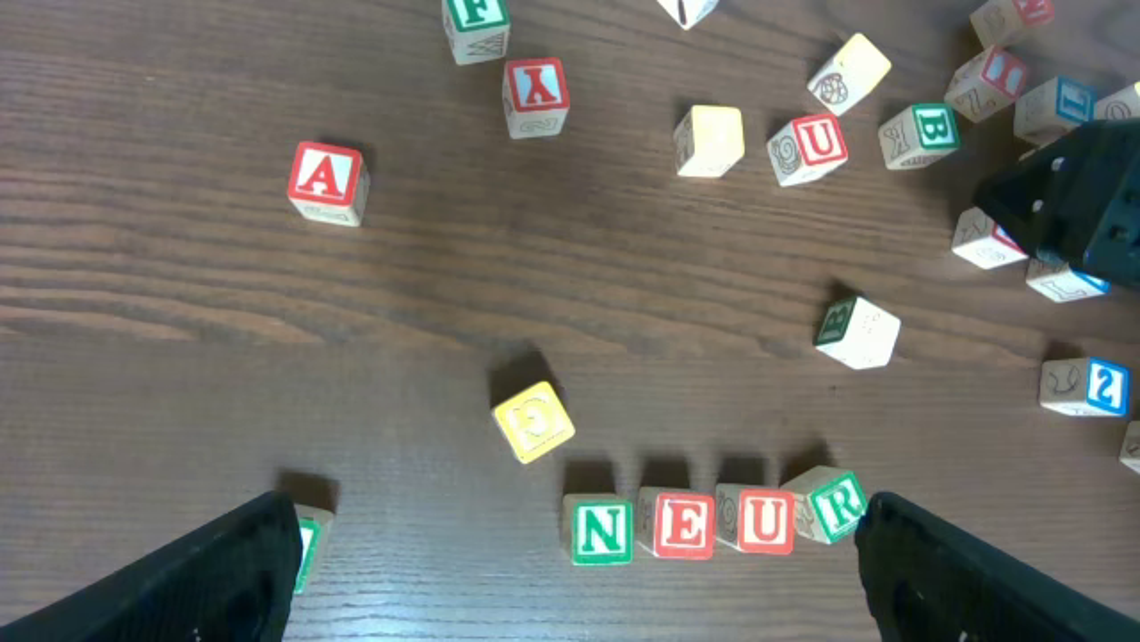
I'd like to know the width of the yellow cube located at <709, 131>. Use cm. Answer: about 4 centimeters
Estimate the block located at <531, 418>'s real width, not how big it looks in the image. Use cm. Answer: about 3 centimeters
How far does the camera sit from the red-edged cube located at <674, 528>, in cm? Answer: about 28 centimeters
